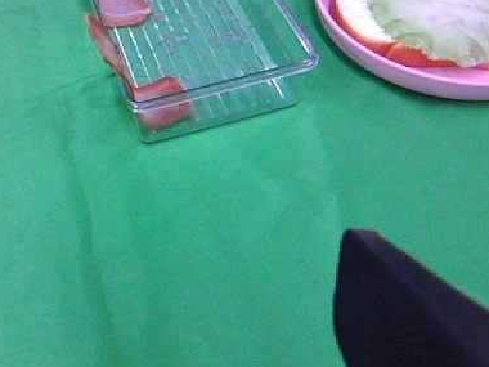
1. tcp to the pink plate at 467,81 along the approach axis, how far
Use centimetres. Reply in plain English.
The approach-axis offset between the TCP and the pink plate at 467,81 is 30.7 centimetres.
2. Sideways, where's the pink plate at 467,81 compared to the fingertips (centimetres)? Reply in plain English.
The horizontal offset in the image from the tool tip to the pink plate at 467,81 is 21.5 centimetres to the right.
